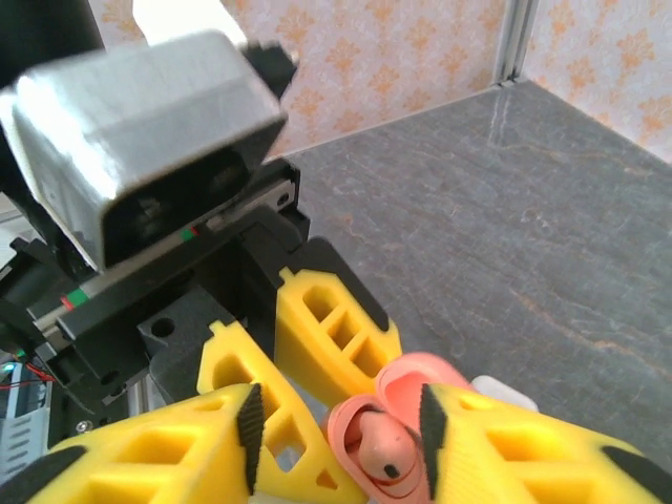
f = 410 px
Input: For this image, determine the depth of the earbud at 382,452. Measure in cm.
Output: 10.8
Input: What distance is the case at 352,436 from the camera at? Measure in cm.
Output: 11.4
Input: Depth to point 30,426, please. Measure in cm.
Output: 39.6
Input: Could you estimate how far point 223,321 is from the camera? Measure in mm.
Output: 115
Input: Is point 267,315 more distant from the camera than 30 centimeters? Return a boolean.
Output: false
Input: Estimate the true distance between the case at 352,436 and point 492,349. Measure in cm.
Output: 32.7
